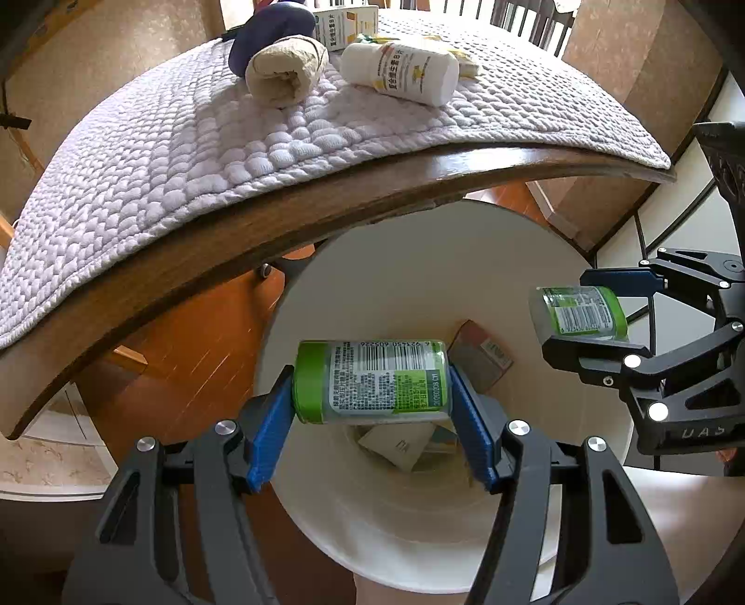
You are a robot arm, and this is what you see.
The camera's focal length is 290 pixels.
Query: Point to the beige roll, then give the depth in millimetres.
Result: (284, 70), 87 millimetres
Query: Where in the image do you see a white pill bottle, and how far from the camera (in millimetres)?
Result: (400, 70), 92 millimetres
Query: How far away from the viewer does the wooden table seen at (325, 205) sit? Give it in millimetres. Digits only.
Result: 90
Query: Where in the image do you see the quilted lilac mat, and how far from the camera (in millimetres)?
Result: (186, 154), 96 millimetres
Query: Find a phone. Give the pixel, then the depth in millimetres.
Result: Phone not visible.
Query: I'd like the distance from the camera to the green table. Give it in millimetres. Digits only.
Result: Green table not found.
